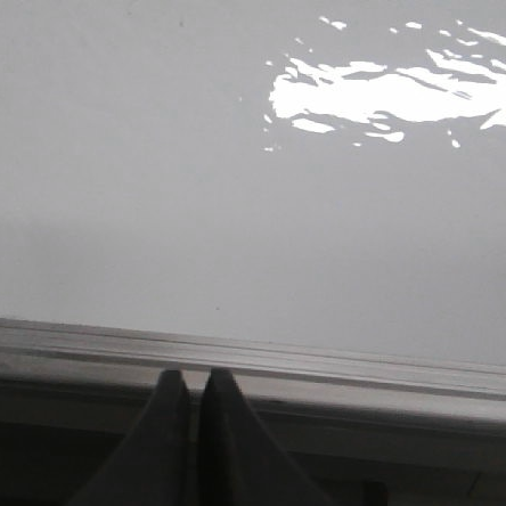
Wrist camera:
What distance is the rail at column 172, row 352 from the camera at? A rough figure will do. Tell me briefly.
Depth: 18 centimetres.
